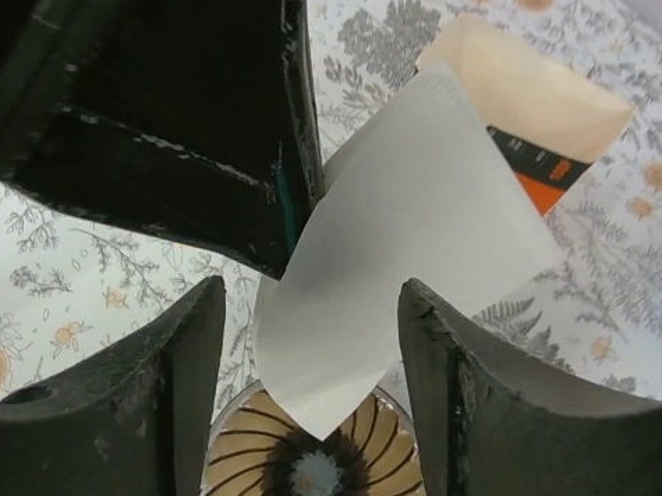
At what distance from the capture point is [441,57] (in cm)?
36.9

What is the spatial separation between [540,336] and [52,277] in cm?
39.8

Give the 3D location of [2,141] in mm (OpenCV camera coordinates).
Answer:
(-59, -19, 94)

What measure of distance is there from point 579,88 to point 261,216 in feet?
1.035

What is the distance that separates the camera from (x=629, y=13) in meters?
0.541

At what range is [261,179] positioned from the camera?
0.121m

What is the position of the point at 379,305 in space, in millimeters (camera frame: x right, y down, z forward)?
(14, 17, 160)

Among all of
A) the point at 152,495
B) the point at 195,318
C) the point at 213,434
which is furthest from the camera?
the point at 213,434

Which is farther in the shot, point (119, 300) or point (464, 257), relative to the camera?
point (119, 300)

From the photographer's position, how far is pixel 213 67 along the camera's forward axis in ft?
0.329

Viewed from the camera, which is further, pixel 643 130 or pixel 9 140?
pixel 643 130

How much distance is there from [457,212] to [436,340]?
0.140ft

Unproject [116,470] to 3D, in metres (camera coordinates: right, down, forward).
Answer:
(-0.028, 0.029, 0.071)

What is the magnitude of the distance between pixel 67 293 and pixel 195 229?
1.196 ft

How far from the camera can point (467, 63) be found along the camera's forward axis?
0.375 m

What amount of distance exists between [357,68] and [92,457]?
0.495 metres

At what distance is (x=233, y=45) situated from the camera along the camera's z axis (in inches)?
3.84

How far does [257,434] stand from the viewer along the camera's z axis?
0.283m

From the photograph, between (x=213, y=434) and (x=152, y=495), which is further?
(x=213, y=434)

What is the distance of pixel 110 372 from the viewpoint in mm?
85

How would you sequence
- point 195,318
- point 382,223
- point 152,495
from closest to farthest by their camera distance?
1. point 152,495
2. point 195,318
3. point 382,223

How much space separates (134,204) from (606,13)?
0.577 metres

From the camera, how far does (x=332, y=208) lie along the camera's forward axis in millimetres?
133
